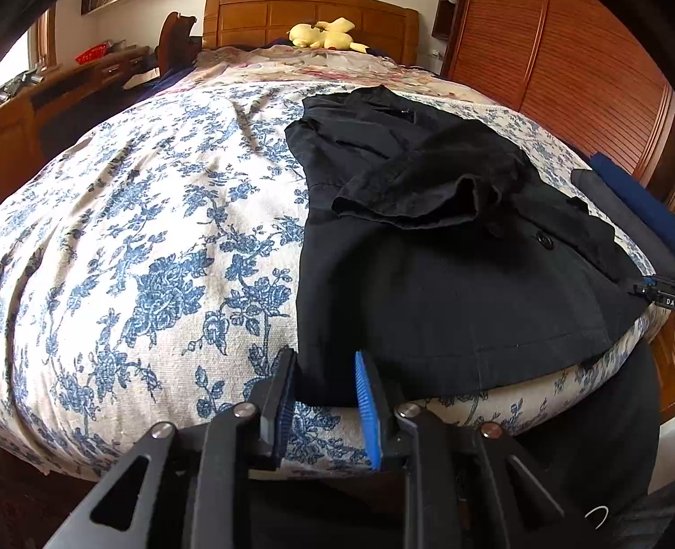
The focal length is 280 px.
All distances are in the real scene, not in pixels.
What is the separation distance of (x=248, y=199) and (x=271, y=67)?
1096 mm

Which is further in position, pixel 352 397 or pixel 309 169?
pixel 309 169

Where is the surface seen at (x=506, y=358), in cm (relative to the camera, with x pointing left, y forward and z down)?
(-10.0, 13.4, 4.8)

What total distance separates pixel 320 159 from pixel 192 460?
0.889ft

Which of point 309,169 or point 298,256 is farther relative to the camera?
point 309,169

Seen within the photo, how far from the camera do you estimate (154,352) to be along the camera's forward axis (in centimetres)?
10.8

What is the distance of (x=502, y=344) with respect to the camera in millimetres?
140

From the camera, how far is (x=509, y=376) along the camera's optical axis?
0.128m

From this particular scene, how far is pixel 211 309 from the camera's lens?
0.128 metres

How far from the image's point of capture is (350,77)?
0.892 m

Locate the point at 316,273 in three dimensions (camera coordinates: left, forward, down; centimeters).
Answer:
(1.1, 14.9, 0.0)

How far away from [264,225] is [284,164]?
0.423 feet

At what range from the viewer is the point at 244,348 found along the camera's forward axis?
0.119 metres

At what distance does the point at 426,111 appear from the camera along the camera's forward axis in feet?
1.708

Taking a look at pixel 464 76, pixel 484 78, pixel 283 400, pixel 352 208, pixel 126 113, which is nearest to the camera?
pixel 283 400

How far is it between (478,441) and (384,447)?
0.089ft

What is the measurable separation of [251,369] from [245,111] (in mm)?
458

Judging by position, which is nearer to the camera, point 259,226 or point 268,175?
point 259,226

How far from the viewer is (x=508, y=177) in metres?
0.287

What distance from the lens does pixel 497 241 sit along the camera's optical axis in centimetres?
20.7

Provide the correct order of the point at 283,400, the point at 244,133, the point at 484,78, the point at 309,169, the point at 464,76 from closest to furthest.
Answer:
the point at 283,400, the point at 309,169, the point at 244,133, the point at 484,78, the point at 464,76

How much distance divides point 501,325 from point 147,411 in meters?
0.202

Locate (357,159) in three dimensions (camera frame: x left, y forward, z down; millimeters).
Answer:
(-22, 278, -124)
